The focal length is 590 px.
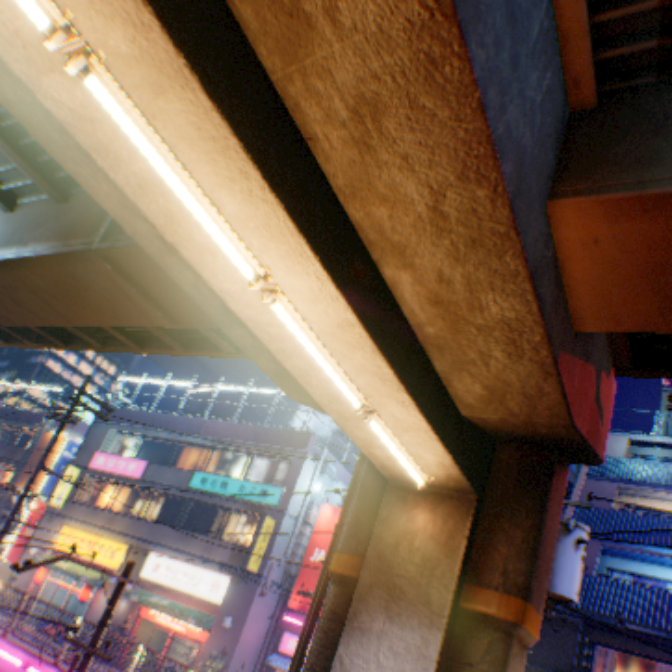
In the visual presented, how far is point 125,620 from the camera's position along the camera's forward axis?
87.7ft

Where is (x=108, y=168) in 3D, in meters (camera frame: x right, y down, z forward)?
(-1.90, -1.37, 5.05)

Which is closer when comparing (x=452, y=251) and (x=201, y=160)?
(x=201, y=160)

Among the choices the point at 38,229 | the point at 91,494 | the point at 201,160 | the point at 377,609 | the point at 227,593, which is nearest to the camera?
the point at 201,160

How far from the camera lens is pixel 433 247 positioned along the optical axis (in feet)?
18.3

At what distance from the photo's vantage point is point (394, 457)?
344 inches

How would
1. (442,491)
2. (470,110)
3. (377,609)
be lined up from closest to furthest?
(470,110) < (377,609) < (442,491)

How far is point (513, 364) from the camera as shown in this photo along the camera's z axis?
6.77m

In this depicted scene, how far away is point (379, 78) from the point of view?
4304 millimetres

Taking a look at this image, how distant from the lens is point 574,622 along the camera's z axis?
59.9 feet

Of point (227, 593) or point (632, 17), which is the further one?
point (227, 593)

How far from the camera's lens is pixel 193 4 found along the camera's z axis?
395 centimetres

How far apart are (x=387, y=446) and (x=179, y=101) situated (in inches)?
221

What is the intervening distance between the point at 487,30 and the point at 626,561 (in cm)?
2218

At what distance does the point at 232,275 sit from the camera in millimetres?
5854

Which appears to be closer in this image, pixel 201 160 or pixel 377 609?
pixel 201 160

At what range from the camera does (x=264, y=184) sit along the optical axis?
461 cm

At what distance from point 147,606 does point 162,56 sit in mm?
27095

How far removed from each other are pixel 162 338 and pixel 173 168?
11.2 meters

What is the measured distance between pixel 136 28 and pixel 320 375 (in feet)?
13.9

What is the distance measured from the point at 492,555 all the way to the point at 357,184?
20.1 ft

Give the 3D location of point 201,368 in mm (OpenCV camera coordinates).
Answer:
(-14164, 3638, 61697)

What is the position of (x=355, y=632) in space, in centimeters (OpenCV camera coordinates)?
(29, 446, 850)
